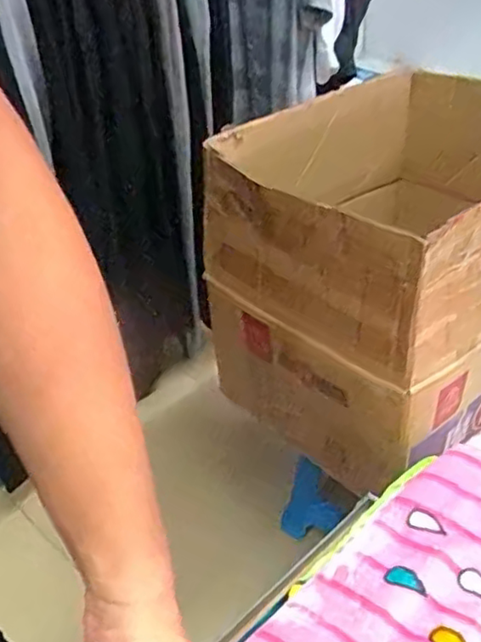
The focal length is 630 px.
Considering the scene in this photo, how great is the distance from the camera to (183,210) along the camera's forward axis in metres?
1.561

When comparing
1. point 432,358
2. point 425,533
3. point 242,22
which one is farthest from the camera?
point 242,22

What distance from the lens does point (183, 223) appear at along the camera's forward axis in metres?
1.585

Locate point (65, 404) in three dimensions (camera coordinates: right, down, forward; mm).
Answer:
(-92, 45, 335)

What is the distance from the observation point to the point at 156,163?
1519mm

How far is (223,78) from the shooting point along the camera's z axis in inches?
63.30

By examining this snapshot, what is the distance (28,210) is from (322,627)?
50.4cm

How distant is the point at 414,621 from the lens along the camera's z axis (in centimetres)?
59.5

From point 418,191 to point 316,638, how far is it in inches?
36.39

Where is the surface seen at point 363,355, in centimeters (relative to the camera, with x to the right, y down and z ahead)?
(16.0, 4.6, 81.4)

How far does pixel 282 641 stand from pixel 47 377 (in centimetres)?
43.0

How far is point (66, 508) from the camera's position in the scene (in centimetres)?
34.4

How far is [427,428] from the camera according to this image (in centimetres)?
80.0

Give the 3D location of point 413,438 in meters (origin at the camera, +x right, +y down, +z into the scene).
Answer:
(0.226, 0.153, 0.805)

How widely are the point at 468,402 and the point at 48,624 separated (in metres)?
1.160

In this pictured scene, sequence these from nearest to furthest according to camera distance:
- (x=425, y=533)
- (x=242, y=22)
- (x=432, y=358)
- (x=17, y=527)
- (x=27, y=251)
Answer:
1. (x=27, y=251)
2. (x=425, y=533)
3. (x=432, y=358)
4. (x=17, y=527)
5. (x=242, y=22)

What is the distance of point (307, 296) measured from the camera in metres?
0.847

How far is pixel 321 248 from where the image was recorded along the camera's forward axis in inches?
30.83

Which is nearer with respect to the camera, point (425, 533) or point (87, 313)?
point (87, 313)

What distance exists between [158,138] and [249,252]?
2.181 feet

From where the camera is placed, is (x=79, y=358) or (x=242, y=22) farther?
(x=242, y=22)

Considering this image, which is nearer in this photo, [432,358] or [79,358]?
[79,358]

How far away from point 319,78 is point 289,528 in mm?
1129
